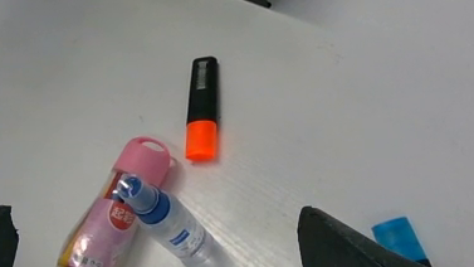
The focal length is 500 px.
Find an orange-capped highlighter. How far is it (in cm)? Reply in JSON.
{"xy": [204, 95], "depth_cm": 44.3}
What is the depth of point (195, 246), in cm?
36.7
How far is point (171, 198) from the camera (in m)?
0.328
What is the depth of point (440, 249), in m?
0.339
